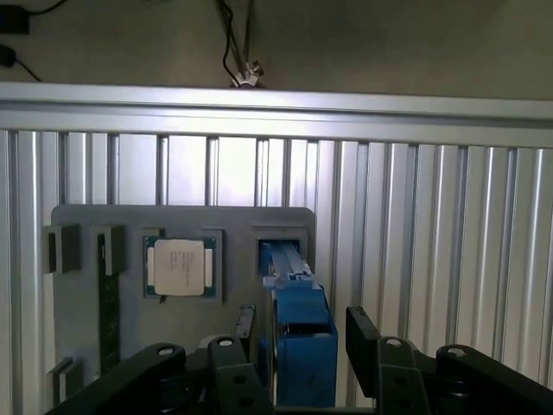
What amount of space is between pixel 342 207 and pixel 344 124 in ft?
0.214

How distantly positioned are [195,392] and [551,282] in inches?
12.08

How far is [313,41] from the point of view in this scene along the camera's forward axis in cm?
105.4

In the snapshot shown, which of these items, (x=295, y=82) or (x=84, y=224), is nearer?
(x=84, y=224)

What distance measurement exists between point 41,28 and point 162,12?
386 millimetres

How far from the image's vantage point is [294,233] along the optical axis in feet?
0.775

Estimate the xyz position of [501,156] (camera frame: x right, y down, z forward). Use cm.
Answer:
(18.1, -4.4, 27.0)

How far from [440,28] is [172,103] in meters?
1.110

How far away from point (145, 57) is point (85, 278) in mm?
1001

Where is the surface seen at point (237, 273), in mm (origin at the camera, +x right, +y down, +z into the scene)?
(-30, 48, 265)

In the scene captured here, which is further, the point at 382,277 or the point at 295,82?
the point at 295,82

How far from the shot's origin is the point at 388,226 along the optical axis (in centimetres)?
27.2

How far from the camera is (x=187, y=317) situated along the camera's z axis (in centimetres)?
26.8

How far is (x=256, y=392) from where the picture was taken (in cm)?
7.7

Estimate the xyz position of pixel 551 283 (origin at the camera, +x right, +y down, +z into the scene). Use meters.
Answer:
(0.225, 0.059, 0.275)

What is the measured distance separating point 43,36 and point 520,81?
1.516 meters

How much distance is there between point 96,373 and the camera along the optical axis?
0.258 meters

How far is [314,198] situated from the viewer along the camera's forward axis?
27.0 centimetres

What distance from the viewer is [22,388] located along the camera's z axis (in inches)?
10.90

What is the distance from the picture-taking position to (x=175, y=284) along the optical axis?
25.2 centimetres

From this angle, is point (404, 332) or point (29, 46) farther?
point (29, 46)
